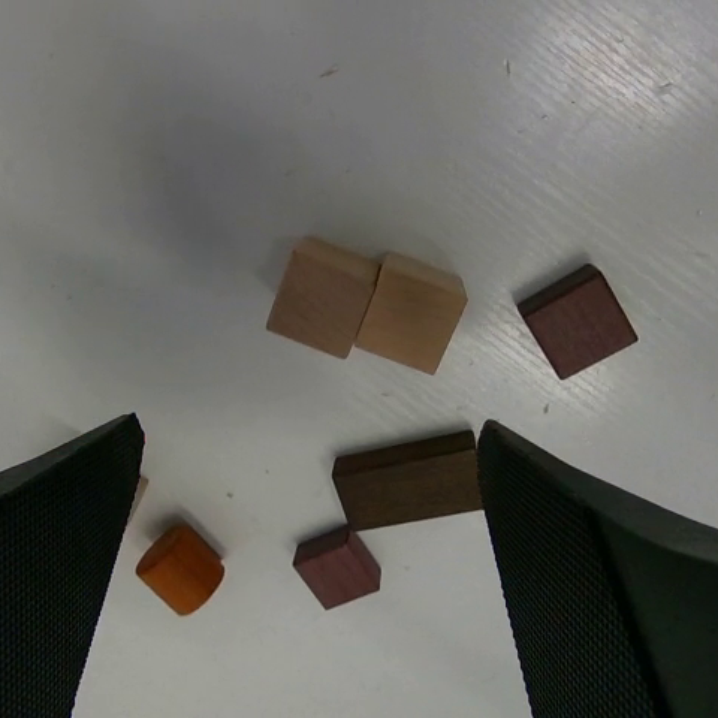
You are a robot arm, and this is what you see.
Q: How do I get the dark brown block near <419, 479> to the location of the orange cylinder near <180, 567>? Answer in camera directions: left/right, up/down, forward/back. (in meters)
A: Left: 0.102 m, then down: 0.043 m, then forward: 0.021 m.
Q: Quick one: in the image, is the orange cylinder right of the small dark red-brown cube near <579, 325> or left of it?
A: Left.
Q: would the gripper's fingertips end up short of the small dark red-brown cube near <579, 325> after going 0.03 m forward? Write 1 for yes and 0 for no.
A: 1
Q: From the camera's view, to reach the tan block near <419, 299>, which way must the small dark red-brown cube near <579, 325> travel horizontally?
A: Left.
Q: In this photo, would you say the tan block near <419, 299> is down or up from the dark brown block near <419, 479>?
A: Up.
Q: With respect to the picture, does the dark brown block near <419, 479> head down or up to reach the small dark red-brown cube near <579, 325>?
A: Up.
